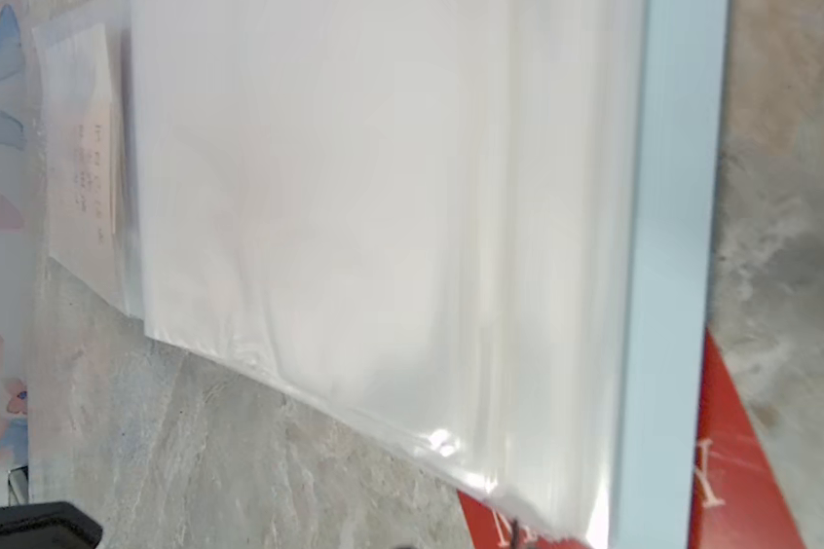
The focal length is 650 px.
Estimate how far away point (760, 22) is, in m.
0.125
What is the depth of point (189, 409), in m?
0.326
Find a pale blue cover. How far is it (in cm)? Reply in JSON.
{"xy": [682, 183], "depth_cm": 13.7}
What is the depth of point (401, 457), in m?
0.209
